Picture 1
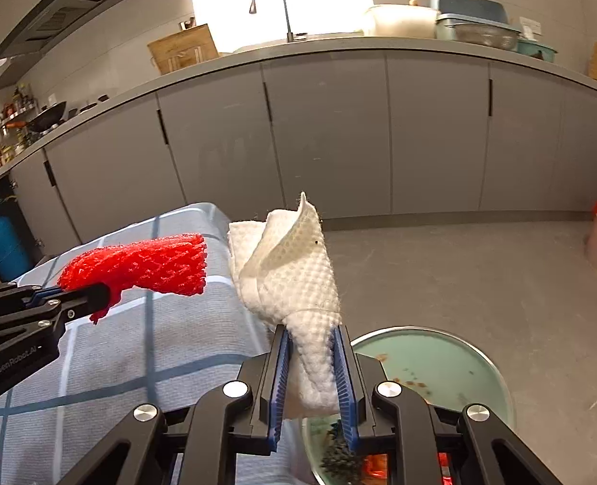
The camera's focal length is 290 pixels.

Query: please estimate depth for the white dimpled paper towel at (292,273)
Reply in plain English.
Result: 12.7 cm, roughly.
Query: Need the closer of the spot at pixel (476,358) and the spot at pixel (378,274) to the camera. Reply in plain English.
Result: The spot at pixel (476,358) is in front.
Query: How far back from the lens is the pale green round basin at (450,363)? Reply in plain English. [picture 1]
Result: It's about 30.0 cm away.
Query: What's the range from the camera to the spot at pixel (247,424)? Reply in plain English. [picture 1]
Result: The camera is 6.4 cm from the spot at pixel (247,424).
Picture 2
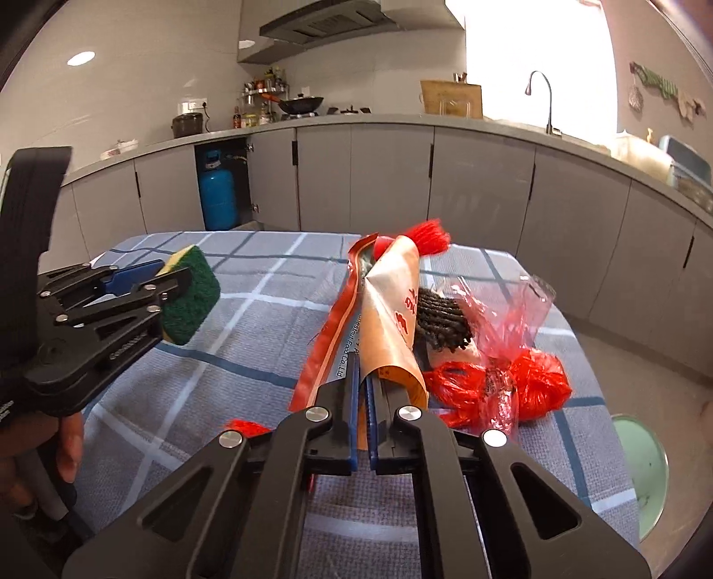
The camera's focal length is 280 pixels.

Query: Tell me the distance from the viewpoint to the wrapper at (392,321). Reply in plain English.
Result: I'd estimate 14.0 cm.
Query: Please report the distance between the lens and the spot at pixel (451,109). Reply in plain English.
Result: Maybe 120.4 cm.
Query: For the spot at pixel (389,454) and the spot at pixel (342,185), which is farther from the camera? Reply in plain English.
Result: It's the spot at pixel (342,185).
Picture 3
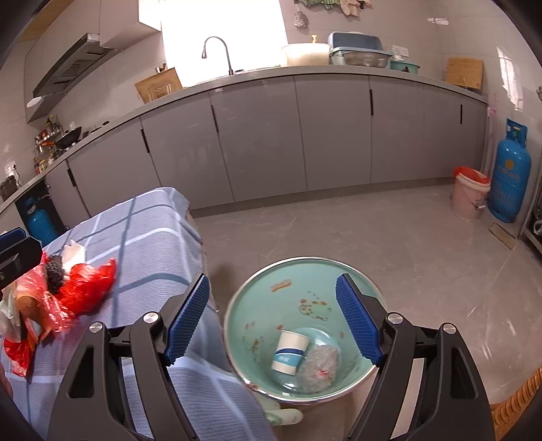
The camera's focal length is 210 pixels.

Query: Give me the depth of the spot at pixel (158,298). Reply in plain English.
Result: I'd estimate 17.2 cm.
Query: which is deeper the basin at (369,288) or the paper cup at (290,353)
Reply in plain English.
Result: The paper cup, it's more distant.
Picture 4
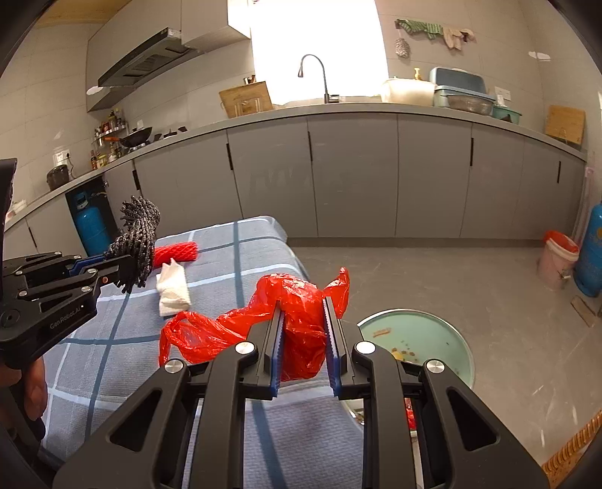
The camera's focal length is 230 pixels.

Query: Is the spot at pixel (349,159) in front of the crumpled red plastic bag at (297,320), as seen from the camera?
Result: no
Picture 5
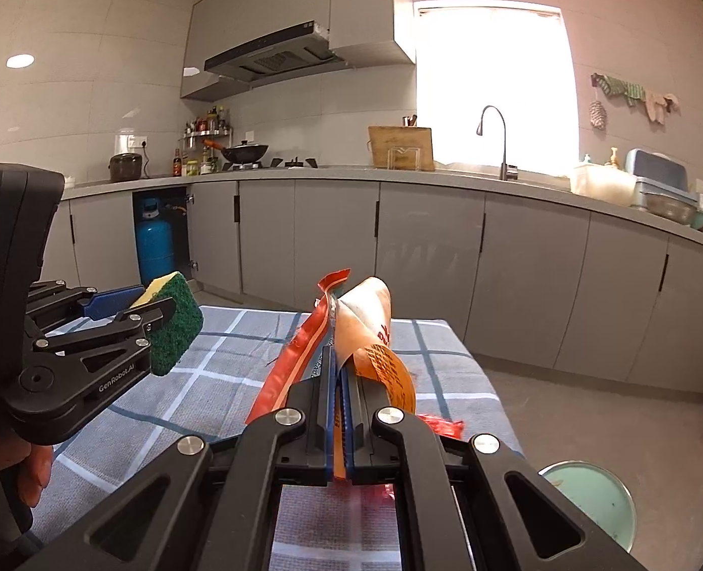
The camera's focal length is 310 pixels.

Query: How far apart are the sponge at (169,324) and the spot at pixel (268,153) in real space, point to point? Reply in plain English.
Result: The distance is about 215.8 cm.
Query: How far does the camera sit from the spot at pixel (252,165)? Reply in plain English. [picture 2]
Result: I'd say 166.4 cm.
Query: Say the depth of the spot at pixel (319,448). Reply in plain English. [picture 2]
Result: It's about 6.8 cm away.
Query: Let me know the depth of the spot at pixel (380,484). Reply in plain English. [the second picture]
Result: Maybe 14.0 cm.
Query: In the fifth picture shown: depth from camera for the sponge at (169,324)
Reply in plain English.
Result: The sponge at (169,324) sits about 19.0 cm away.
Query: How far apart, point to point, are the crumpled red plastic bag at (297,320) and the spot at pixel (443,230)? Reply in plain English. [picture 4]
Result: I'd say 128.4 cm.
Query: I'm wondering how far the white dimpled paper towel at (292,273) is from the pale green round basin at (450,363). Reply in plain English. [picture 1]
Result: It comes to 28.6 cm.
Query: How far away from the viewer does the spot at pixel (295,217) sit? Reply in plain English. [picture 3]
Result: That's 113.0 cm.
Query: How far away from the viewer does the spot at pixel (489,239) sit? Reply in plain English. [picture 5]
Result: It's roughly 107.6 cm from the lens.
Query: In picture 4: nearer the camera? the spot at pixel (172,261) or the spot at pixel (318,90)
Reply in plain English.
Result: The spot at pixel (172,261) sits closer.
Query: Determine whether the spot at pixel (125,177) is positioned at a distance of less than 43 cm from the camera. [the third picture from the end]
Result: no
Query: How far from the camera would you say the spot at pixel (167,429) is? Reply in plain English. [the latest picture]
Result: I'd say 26.4 cm.
